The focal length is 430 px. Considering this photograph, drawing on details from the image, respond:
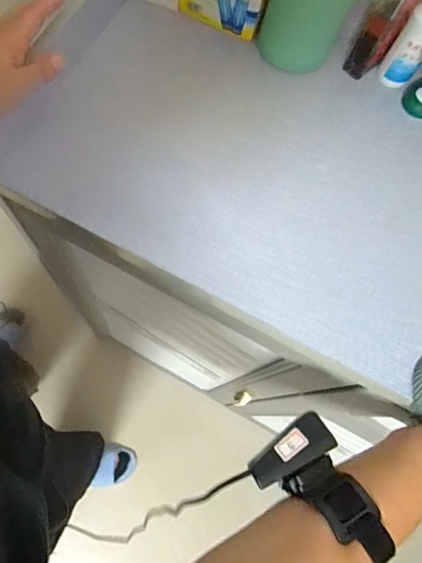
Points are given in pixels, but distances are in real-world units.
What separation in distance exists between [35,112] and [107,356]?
96.6 cm

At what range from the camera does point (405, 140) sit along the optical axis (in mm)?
443

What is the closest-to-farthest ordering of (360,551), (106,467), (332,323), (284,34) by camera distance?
(360,551)
(332,323)
(284,34)
(106,467)

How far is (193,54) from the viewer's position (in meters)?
0.460

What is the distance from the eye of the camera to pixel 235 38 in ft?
1.504

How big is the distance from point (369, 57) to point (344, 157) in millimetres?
104

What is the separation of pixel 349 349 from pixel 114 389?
3.315ft

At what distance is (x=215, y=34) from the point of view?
0.461 m

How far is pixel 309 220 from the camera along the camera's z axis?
0.408 m

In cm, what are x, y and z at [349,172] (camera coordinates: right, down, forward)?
(13.0, -10.5, 42.8)

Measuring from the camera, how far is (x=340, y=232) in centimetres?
40.8

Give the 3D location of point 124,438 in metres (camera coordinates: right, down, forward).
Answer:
(-0.249, 0.445, 1.216)

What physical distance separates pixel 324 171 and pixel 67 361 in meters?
1.046

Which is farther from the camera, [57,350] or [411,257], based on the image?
[57,350]

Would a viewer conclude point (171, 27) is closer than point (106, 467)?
Yes

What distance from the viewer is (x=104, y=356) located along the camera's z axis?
1.277m

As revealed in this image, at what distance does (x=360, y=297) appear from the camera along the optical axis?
0.393m

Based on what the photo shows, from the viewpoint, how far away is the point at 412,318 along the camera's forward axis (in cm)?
39.2

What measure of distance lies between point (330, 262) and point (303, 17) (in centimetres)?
23.2

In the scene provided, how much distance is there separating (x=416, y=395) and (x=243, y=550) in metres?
0.179

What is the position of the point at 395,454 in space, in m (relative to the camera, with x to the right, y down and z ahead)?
(0.136, 0.130, 0.347)

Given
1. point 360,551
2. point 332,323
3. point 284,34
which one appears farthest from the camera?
point 284,34
